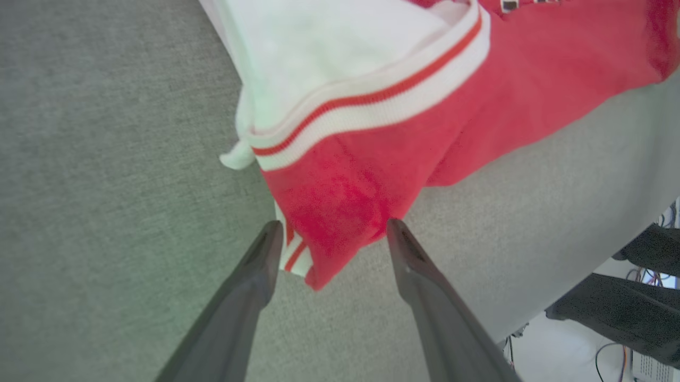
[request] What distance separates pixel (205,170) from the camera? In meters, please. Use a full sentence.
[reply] Looking through the camera, pixel (205,170) is about 0.125 m away.
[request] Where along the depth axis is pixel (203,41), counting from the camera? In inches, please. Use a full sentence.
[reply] The distance between the lens and pixel (203,41) is 4.8 in.
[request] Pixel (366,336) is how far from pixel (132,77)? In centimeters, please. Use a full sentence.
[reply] Between pixel (132,77) and pixel (366,336), the distance is 19.1 cm.
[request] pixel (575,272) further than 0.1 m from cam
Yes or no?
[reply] yes
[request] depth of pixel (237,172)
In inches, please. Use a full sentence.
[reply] Measured from the camera, pixel (237,172) is 5.1 in away.
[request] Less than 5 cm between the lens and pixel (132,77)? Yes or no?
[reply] no
